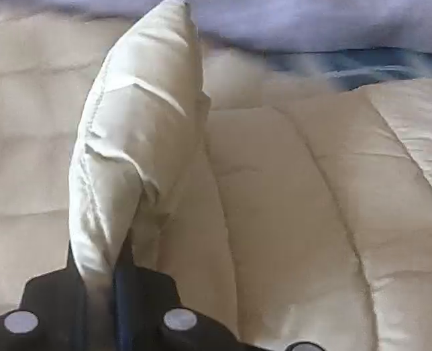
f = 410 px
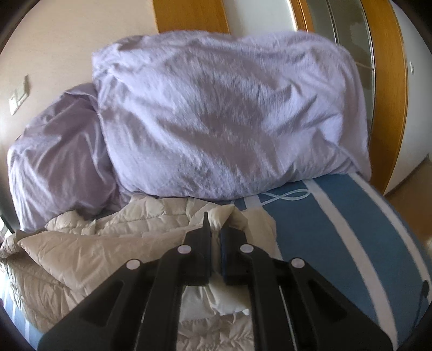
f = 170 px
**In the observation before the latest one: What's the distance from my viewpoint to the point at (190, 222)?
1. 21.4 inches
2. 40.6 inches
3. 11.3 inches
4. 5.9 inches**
4

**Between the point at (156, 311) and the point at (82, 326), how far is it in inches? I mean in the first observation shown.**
0.6 inches.

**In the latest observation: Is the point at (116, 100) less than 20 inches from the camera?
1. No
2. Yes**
2

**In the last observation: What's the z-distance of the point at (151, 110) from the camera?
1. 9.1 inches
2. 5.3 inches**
1

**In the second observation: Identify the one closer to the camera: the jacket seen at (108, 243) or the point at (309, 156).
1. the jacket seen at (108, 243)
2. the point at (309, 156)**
1

